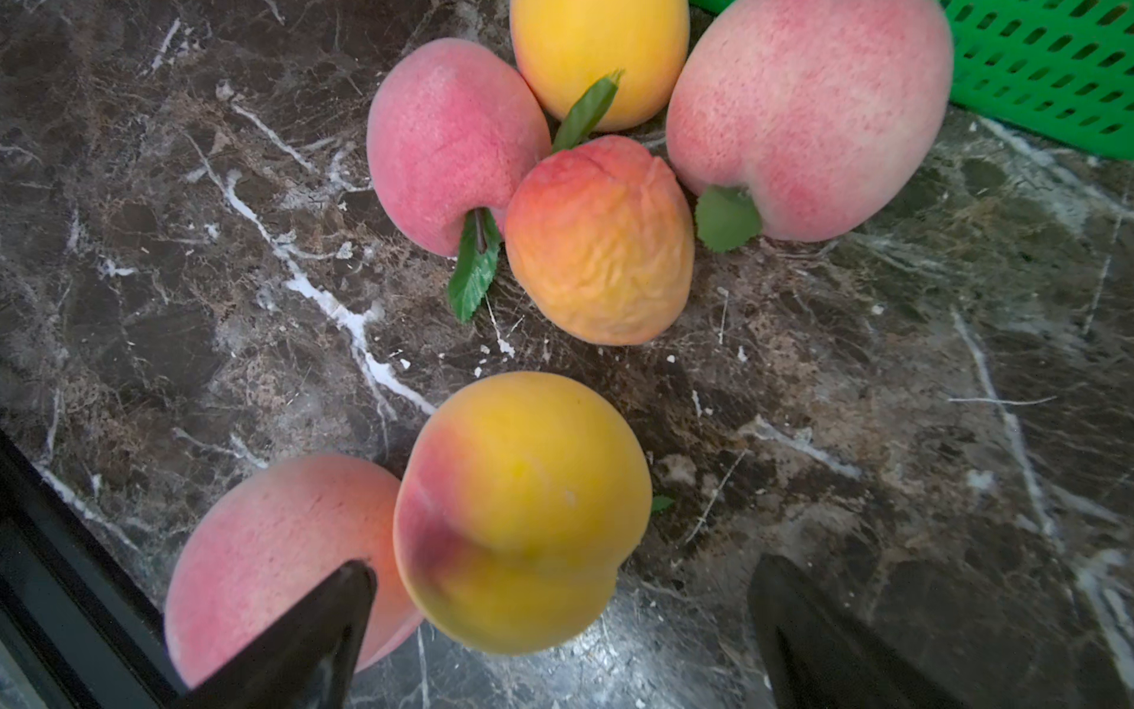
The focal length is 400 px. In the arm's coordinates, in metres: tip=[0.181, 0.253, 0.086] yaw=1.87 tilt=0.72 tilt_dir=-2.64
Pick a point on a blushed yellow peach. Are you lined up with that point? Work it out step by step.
Blushed yellow peach: pixel (521, 509)
Spot straight below the gripper: (572, 568)
Gap right in the image: about -0.012 m
Gap up in the image: about 0.014 m
Image right, in the arm's axes = (cos(yaw), sin(yaw)) = (cos(1.87), sin(1.87)) = (-0.295, 0.956)
Image up, in the arm's axes = (-sin(yaw), cos(yaw)) = (-0.956, -0.295)
Move = gap right * image right + gap up * image up = -0.012 * (-0.295, 0.956) + 0.014 * (-0.956, -0.295) = (-0.010, -0.016) m
New position = tip + move = (0.181, 0.253) + (-0.010, -0.016) = (0.171, 0.237) m
Length of the move = sqrt((-0.010)^2 + (-0.016)^2) = 0.019 m
Lined up (within 0.02 m)? 0.019 < 0.02, so yes
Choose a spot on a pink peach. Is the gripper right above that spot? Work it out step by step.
Pink peach: pixel (276, 552)
Spot straight below the gripper: (572, 568)
Gap right in the image: about -0.087 m
Gap up in the image: about 0.001 m
Image right, in the arm's axes = (cos(yaw), sin(yaw)) = (cos(1.87), sin(1.87)) = (-0.295, 0.956)
Image up, in the arm's axes = (-sin(yaw), cos(yaw)) = (-0.956, -0.295)
Move = gap right * image right + gap up * image up = -0.087 * (-0.295, 0.956) + 0.001 * (-0.956, -0.295) = (0.025, -0.083) m
New position = tip + move = (0.181, 0.253) + (0.025, -0.083) = (0.206, 0.170) m
Length of the move = sqrt(0.025^2 + (-0.083)^2) = 0.087 m
Lined up (within 0.02 m)? 0.087 >= 0.02, so no
